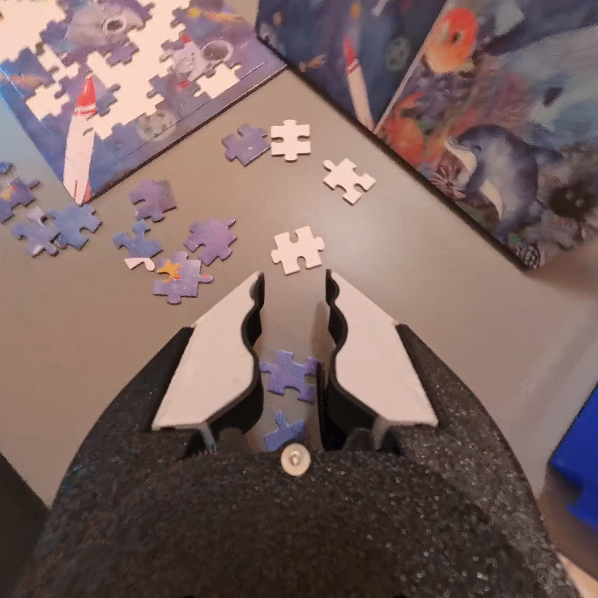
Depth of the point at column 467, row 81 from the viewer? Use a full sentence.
From the viewpoint of this photo, the point at column 467, row 81 is 15.1 cm away.

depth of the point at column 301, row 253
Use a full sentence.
In camera coordinates, the point at column 301, row 253 has a depth of 18.1 cm.

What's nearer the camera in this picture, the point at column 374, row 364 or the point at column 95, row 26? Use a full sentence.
In this photo, of the point at column 374, row 364 and the point at column 95, row 26, the one closer to the camera is the point at column 374, row 364.

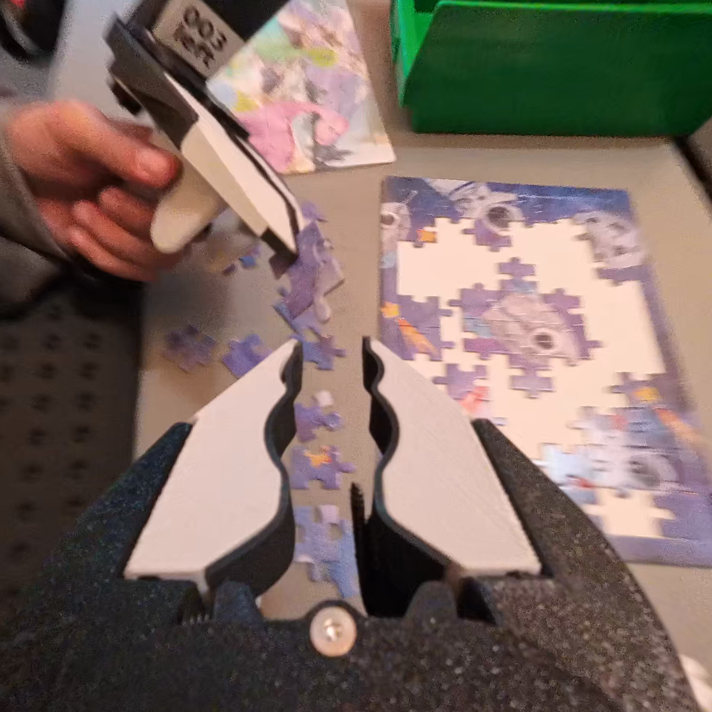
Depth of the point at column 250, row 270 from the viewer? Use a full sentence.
From the viewpoint of this photo, the point at column 250, row 270 is 30.8 cm away.

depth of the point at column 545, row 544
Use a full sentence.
In camera coordinates, the point at column 545, row 544 has a depth of 6.6 cm.

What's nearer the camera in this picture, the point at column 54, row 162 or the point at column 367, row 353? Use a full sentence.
In this photo, of the point at column 54, row 162 and the point at column 367, row 353, the one closer to the camera is the point at column 367, row 353.

